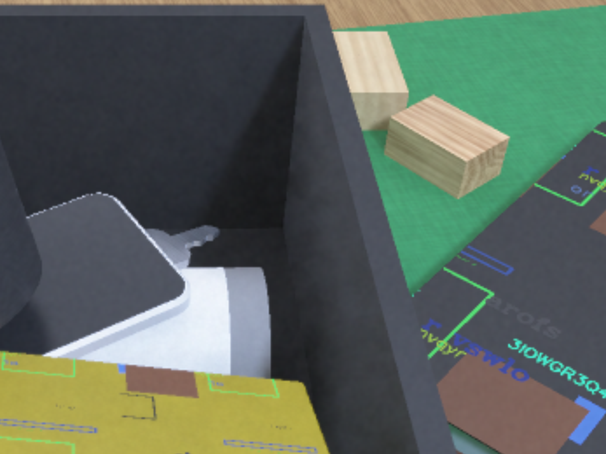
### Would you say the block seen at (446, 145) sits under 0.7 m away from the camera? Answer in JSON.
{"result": true}

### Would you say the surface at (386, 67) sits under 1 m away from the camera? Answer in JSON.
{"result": true}

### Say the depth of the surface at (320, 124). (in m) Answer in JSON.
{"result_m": 0.429}

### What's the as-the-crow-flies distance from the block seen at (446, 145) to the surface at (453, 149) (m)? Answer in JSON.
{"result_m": 0.004}

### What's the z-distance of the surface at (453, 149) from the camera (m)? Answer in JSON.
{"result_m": 0.567}

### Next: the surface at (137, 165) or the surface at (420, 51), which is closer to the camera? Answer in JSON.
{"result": "surface at (137, 165)"}

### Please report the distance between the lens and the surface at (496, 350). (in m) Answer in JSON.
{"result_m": 0.466}

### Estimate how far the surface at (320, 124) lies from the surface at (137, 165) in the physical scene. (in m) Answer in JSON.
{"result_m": 0.113}

